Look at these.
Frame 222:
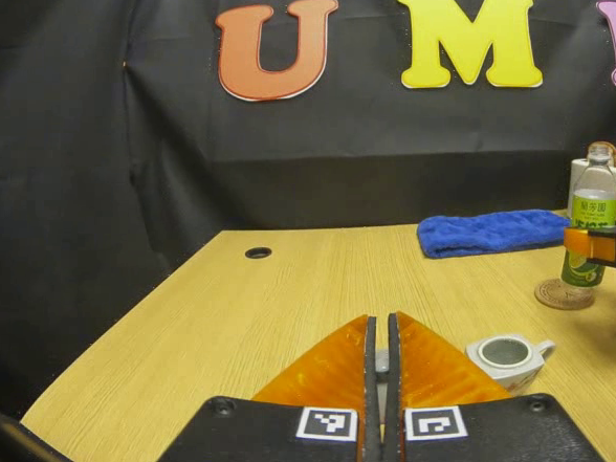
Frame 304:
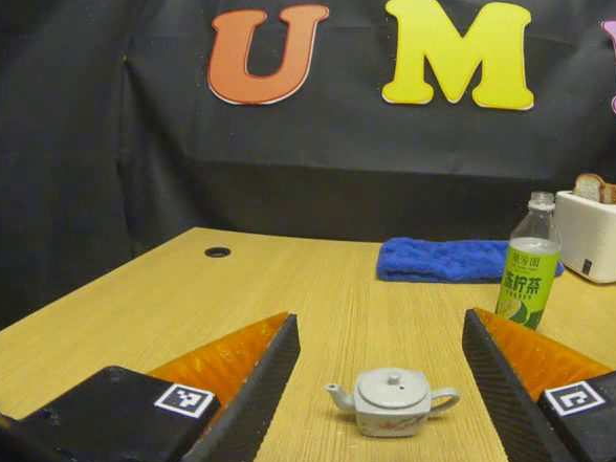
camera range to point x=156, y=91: 72.2 centimetres.
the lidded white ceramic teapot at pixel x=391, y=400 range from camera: 20.4 centimetres.
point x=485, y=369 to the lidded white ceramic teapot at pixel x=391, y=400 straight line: 12.2 centimetres.
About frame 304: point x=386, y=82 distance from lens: 61.1 centimetres.
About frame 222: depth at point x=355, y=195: 71.0 centimetres.
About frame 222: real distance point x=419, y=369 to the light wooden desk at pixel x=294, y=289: 39.2 centimetres.
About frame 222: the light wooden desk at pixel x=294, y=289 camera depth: 48.8 centimetres.
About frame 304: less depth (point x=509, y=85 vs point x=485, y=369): Point x=485, y=369.
